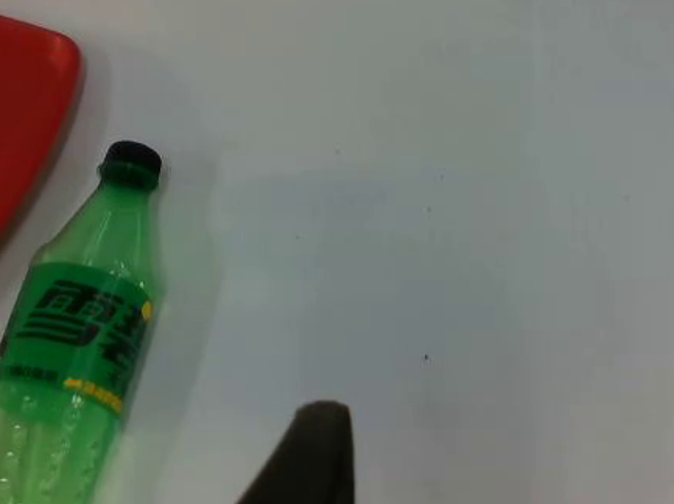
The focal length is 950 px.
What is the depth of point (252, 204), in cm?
53.6
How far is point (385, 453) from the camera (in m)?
0.459
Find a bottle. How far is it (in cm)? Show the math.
Position in the image: (59, 352)
Endpoints: (2, 337), (135, 385)
Size in the image = √((135 − 2)² + (385 − 337)²) = 141 px
Actual size ≈ 6.4 cm
Depth = focal length × actual size / size in the image = 950 × 6.4 / 141 = 43.1 cm
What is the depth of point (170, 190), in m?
0.541
